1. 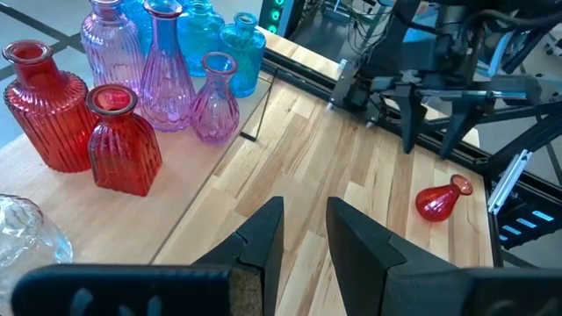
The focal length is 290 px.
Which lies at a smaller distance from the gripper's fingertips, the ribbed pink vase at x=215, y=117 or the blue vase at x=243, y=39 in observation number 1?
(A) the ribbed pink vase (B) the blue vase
A
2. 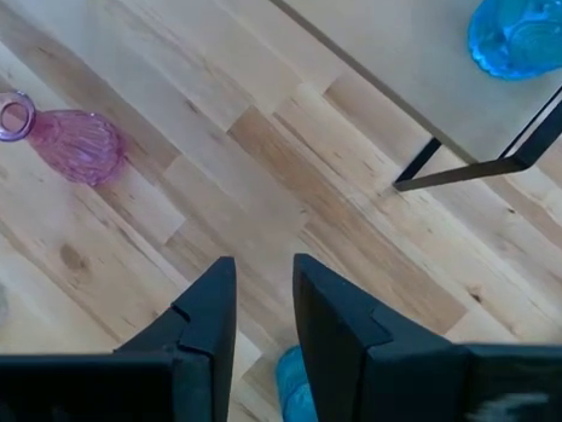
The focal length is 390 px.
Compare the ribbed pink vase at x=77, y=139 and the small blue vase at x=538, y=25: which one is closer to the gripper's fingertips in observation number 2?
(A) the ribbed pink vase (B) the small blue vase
B
